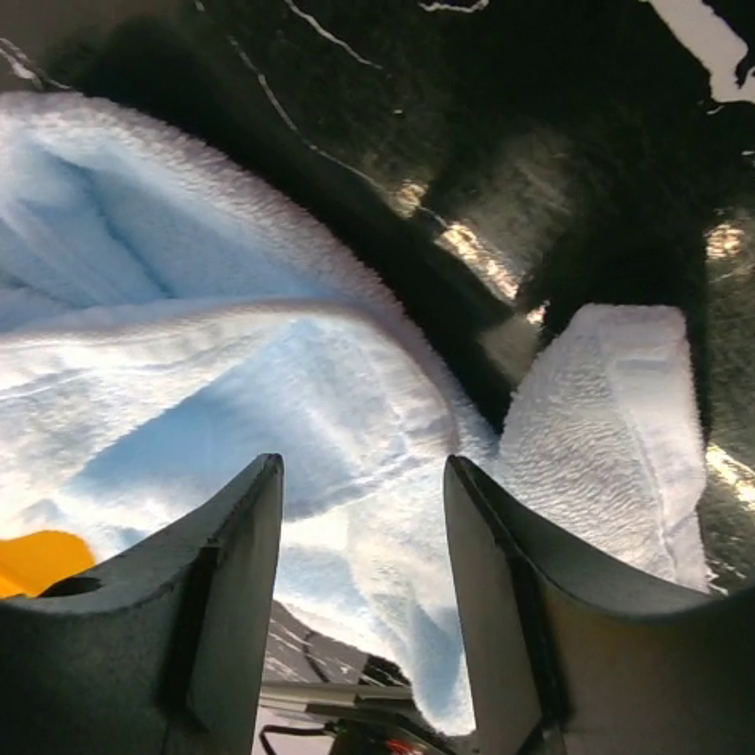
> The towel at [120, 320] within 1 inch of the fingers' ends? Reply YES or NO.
NO
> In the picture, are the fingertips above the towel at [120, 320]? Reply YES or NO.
NO
